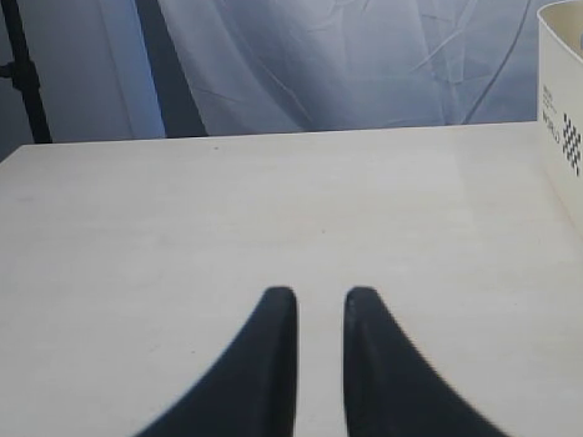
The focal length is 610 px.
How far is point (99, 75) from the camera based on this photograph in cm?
105.2

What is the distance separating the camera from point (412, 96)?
827 millimetres

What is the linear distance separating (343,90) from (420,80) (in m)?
0.108

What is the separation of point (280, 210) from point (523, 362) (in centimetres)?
25.2

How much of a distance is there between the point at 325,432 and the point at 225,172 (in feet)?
1.110

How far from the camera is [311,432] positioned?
1.138 ft

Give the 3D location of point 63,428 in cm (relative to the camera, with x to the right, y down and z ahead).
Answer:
(-12.9, 11.8, 37.0)

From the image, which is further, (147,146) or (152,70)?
(152,70)

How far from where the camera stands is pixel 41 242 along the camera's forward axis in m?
0.550

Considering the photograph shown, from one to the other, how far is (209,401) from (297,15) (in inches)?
30.82

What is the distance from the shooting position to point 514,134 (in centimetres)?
63.5

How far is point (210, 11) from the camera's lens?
849 mm

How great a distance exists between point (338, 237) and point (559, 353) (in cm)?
19.1

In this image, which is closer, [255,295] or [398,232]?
[255,295]

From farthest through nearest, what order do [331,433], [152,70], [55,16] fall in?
[152,70], [55,16], [331,433]

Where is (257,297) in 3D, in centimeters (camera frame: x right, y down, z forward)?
(-2.4, 5.7, 45.1)

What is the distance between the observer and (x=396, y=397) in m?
0.080

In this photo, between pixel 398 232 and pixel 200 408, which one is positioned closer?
pixel 200 408

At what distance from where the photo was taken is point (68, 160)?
0.696 metres

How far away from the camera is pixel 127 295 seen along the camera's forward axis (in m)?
0.471

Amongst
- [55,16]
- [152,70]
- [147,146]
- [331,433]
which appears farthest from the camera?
[152,70]

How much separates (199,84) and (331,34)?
0.785 ft

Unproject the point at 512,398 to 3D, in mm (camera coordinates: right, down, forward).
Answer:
(123, 100, 350)
